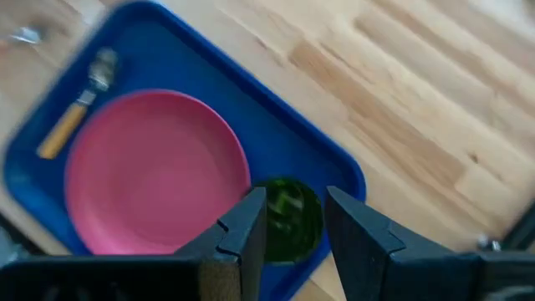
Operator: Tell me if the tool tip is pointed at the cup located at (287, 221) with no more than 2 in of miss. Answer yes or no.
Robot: No
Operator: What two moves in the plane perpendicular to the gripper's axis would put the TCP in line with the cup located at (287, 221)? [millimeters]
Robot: Right: 8 mm and down: 143 mm
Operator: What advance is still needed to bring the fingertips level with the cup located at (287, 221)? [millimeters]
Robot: About 187 mm
